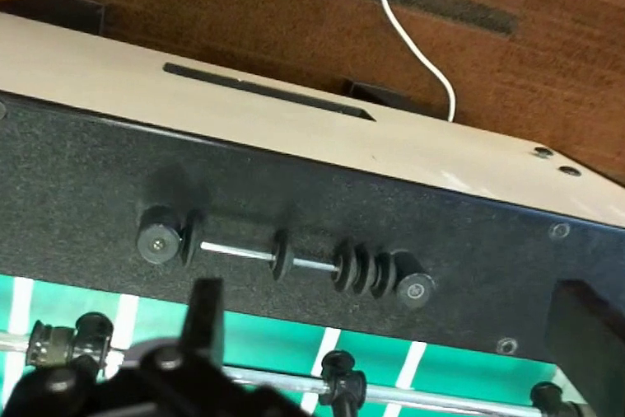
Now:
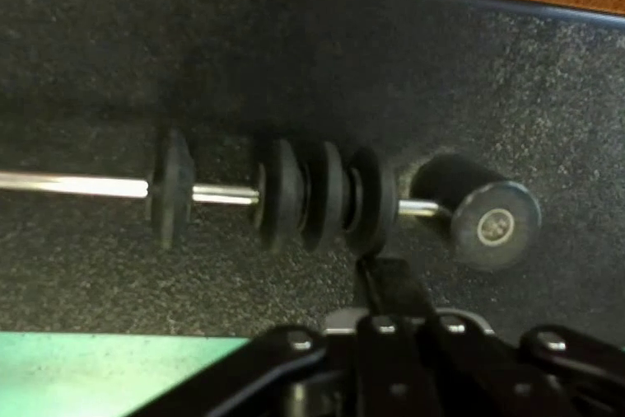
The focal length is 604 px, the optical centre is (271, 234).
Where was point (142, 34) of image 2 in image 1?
[277, 189]
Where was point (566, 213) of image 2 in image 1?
[457, 283]
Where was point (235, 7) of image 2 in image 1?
[318, 182]
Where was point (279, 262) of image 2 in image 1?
[317, 290]
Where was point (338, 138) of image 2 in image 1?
[353, 239]
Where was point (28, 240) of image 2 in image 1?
[210, 267]
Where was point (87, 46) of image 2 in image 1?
[254, 191]
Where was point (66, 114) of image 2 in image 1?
[239, 217]
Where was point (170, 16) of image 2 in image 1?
[291, 183]
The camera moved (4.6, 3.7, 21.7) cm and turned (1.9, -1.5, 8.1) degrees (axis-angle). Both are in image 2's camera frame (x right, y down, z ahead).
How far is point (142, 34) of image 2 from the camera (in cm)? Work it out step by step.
Same point in image 1: (277, 189)
Lens distortion: small
With the camera's turn undone = (277, 189) rotated by (-1.9, 1.5, -8.1) degrees = (288, 208)
Shift in y = 208 - 34 = 174 px
Pixels from centre = 208 - 234 = -26 px
Depth = (focal length × move down - pixels from centre × move ahead) / shift = (604 × 3.7 - (-26) × 21.7) / 174 = (2234.8 - (-564.2)) / 174 = 2799 / 174 = 16.1 cm
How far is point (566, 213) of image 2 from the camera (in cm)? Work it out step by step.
Same point in image 1: (457, 283)
Lens distortion: small
With the camera's turn undone = (457, 283) rotated by (-1.9, 1.5, -8.1) degrees = (481, 276)
Shift in x = 481 - 566 = -85 px
Pixels from centre = 481 - 271 = 210 px
Depth = (focal length × move right - pixels from centre × move ahead) / shift = (604 × 4.6 - 210 × 21.7) / (-85) = (2778.4 - 4557) / (-85) = -1778.6 / (-85) = 20.9 cm
